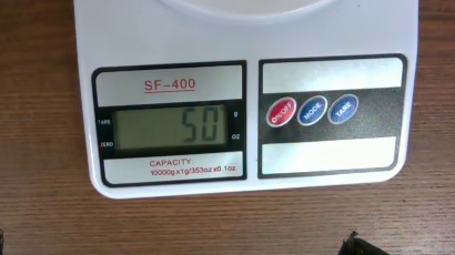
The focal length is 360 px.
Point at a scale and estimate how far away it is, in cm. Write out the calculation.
Position in the image: (154, 32)
Endpoints: (78, 62), (415, 62)
Apparent span = 415 - 78 = 337 px
True span ≈ 15.2 cm
Distance from the camera = focal length * true span / apparent span = 360 * 15.2 / 337 = 16.2 cm
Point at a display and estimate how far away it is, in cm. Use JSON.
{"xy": [167, 129], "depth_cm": 16.5}
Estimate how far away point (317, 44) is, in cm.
15.9
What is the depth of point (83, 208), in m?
0.186
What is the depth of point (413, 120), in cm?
18.8
